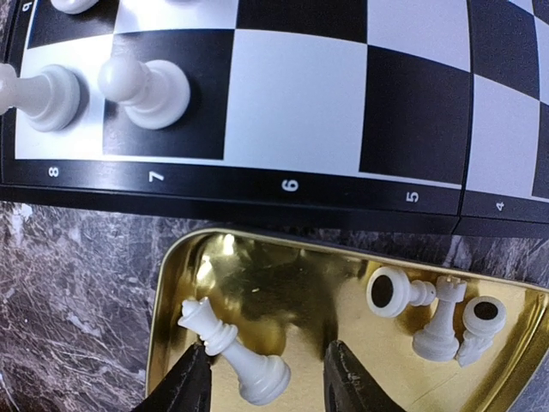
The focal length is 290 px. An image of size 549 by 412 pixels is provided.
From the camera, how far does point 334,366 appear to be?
84 mm

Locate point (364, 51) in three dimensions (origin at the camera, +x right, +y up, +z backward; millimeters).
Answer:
(23, 37, -61)

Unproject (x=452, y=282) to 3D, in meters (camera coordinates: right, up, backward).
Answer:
(0.061, -0.025, -0.081)

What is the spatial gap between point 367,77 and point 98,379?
5.86 inches

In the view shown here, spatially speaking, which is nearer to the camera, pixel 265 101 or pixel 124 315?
pixel 265 101

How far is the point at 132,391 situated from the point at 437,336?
0.401ft

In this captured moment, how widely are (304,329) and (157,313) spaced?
0.05 metres

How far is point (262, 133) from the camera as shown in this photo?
0.07 meters

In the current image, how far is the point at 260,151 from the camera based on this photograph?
0.07 m

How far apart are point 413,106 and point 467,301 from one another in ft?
0.26

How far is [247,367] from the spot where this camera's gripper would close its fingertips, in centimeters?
1.6

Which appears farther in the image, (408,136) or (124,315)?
(124,315)

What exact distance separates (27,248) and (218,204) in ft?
0.28

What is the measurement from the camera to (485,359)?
3.87 inches

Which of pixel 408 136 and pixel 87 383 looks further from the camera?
pixel 87 383

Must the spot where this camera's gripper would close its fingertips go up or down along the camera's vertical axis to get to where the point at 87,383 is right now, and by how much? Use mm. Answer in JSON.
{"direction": "down", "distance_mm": 28}

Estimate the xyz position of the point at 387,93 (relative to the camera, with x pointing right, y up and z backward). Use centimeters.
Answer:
(2.9, 2.7, -6.3)

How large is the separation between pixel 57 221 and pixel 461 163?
12.8 centimetres

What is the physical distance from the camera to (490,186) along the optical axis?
6.8 cm

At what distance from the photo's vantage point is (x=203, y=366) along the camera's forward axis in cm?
8.8

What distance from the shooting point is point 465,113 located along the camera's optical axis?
64 millimetres

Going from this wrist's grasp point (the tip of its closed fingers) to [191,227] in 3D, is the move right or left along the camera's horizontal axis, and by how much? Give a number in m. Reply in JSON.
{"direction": "left", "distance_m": 0.023}

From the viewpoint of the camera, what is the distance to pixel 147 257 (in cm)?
8.7

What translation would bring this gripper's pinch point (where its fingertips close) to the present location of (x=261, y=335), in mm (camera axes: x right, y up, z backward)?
(-2, 9, 2)

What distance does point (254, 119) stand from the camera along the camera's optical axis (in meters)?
0.06
